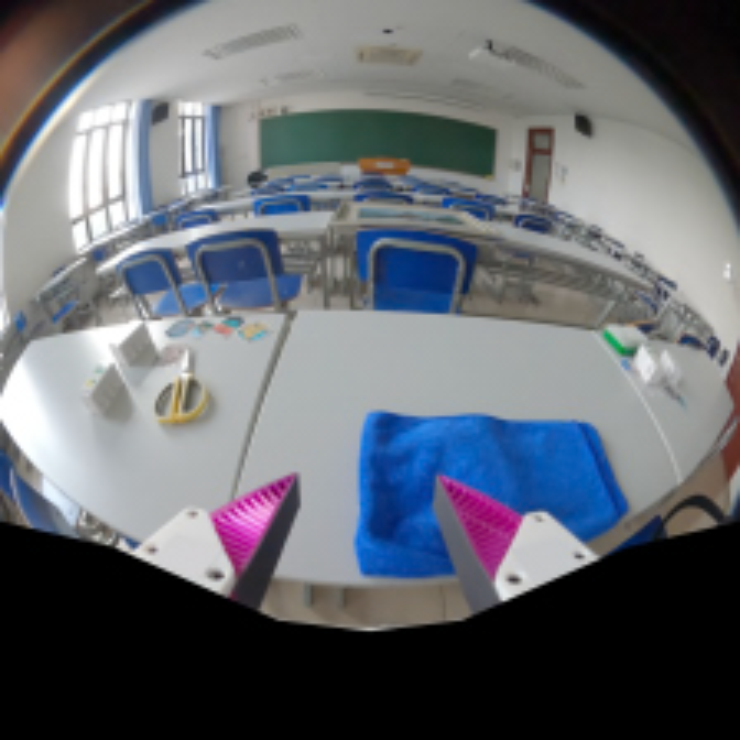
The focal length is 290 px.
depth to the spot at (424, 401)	33.3 centimeters.
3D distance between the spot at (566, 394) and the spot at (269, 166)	728.5 centimeters.
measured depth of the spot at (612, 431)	28.9 centimeters.
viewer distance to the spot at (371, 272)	91.9 centimeters.
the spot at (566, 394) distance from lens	34.4 centimeters.
